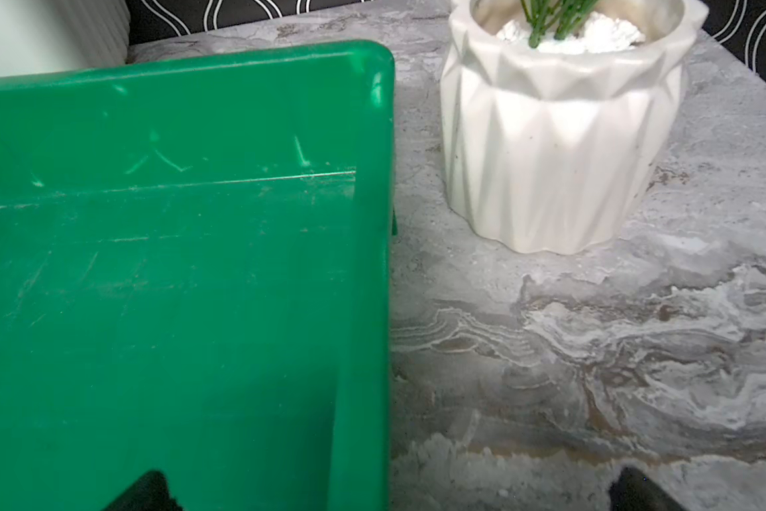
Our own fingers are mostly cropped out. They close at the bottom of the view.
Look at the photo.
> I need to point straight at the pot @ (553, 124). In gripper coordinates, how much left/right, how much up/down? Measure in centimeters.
right: 5.1 centimeters, then up: 5.6 centimeters
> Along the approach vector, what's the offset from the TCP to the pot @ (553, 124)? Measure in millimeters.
86 millimeters
